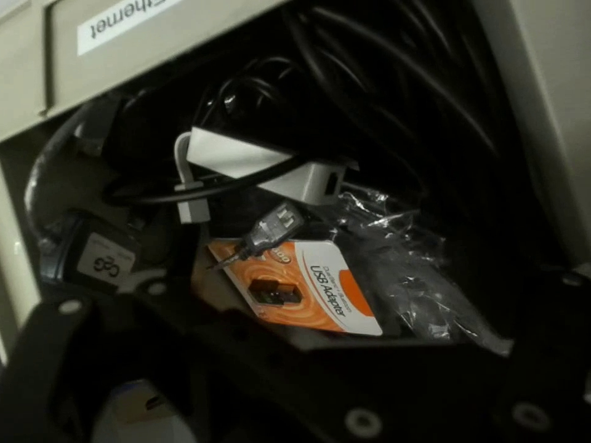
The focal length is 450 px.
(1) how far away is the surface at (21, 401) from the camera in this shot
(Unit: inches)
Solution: 2.9
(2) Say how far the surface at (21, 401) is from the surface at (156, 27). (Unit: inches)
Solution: 4.7
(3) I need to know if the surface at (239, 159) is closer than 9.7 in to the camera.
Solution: yes
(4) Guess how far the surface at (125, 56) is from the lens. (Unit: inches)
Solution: 5.9
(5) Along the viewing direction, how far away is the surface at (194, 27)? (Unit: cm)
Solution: 14.0
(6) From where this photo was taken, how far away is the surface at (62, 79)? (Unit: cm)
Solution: 15.9
